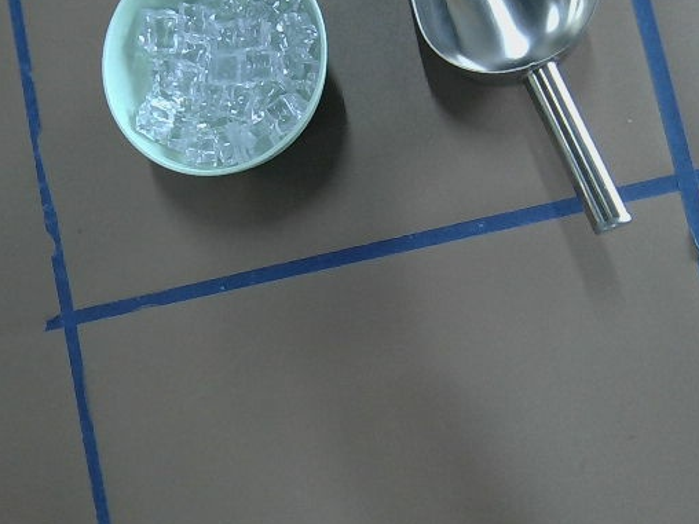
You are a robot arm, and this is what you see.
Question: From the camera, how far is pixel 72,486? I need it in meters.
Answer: I'd estimate 0.430 m.

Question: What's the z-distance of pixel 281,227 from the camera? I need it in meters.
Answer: Pixel 281,227 sits about 0.408 m away.

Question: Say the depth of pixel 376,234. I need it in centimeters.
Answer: It's 39.9 cm away.

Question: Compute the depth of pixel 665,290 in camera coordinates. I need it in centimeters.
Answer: The camera is 37.2 cm from pixel 665,290.

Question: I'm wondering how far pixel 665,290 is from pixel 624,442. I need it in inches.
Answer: Somewhere around 3.6 in.

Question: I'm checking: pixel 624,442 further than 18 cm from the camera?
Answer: yep

